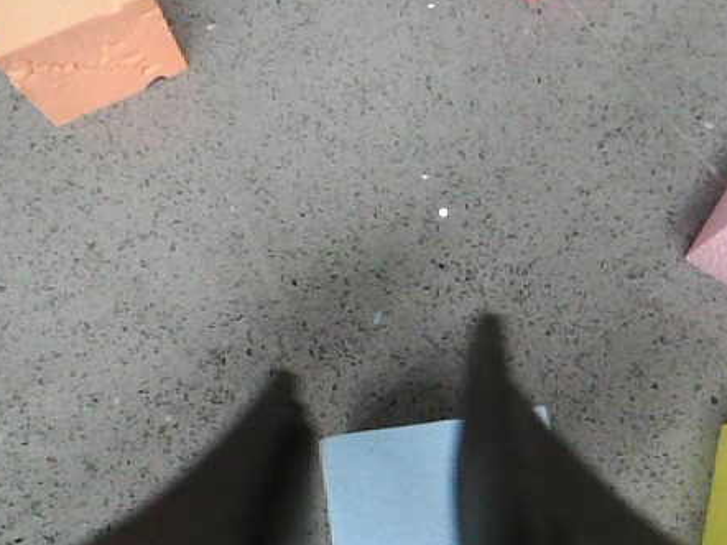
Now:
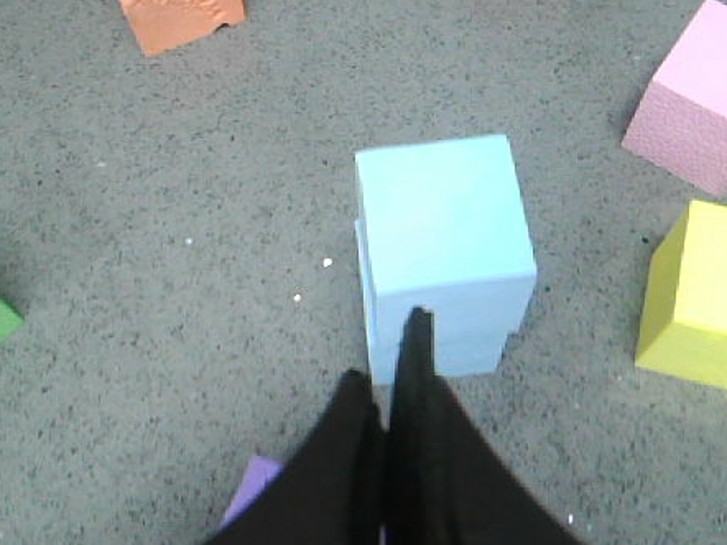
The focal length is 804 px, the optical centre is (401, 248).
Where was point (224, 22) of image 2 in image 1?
[159, 75]
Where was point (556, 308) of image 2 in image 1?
hidden
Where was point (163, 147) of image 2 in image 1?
[81, 261]
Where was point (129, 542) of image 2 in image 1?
out of view
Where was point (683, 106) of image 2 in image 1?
out of view
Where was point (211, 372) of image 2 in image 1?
out of view
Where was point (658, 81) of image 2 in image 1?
out of view
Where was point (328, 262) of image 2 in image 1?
hidden
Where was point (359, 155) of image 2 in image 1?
[325, 449]
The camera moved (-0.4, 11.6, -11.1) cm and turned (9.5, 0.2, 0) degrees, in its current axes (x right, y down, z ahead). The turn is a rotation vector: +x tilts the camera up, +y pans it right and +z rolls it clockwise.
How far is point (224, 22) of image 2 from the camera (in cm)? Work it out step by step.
Match in image 1: (159, 75)
Lens distortion: small
Without the rotation = (159, 75) rotated by (-9.5, -0.2, 0) degrees = (161, 211)
Parallax in y = 211 − 22 = 189 px
Pixels from centre = 211 − 248 = -37 px
Depth = (focal length × move down − pixels from centre × move ahead) / parallax = (804 × 11.6 − (-37) × (-11.1)) / 189 = (9326.4 − 410.7) / 189 = 8915.7 / 189 = 47.2 cm
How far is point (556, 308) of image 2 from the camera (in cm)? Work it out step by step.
Match in image 1: hidden, so can't triangulate
Depth by eye ≈ 40.0 cm
